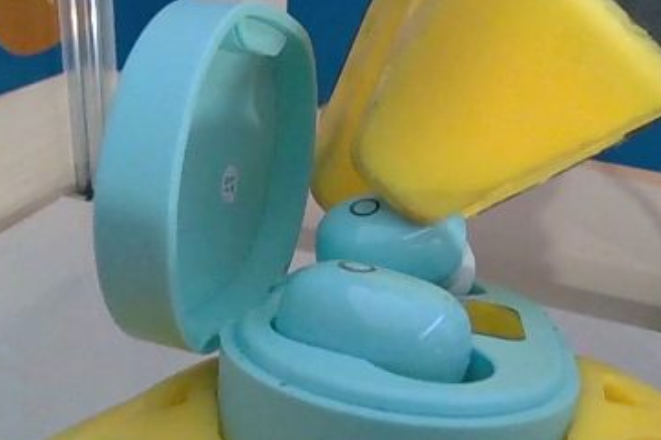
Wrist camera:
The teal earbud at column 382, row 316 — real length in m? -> 0.021 meters
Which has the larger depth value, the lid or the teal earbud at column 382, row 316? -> the lid
